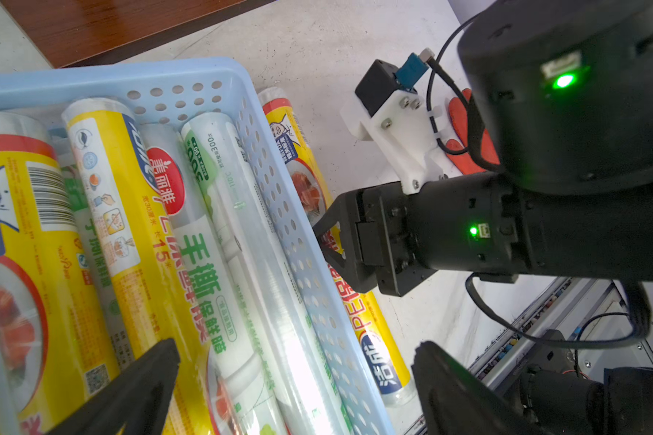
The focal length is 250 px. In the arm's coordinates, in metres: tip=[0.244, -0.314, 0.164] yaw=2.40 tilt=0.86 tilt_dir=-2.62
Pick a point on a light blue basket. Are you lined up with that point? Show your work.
Light blue basket: at (170, 90)
Going straight down, the gripper lands at: (253, 331)
Offset right in the picture ≈ -0.079 m
Offset up in the picture ≈ 0.160 m
Picture right, in the arm's axes = (cos(yaw), sin(yaw)) = (cos(2.40), sin(2.40)) = (-0.737, 0.675)
Picture up, in the arm's axes = (-sin(yaw), cos(yaw)) = (-0.675, -0.737)
Move = offset right * picture right + offset up * picture up = -0.079 * (-0.737, 0.675) + 0.160 * (-0.675, -0.737) = (-0.050, -0.171) m
Target = tip + move = (0.244, -0.314) + (-0.050, -0.171) = (0.194, -0.485) m
Distance to move = sqrt((-0.050)^2 + (-0.171)^2) = 0.178 m
Lined up (within 0.02 m)? 0.178 >= 0.02, so no
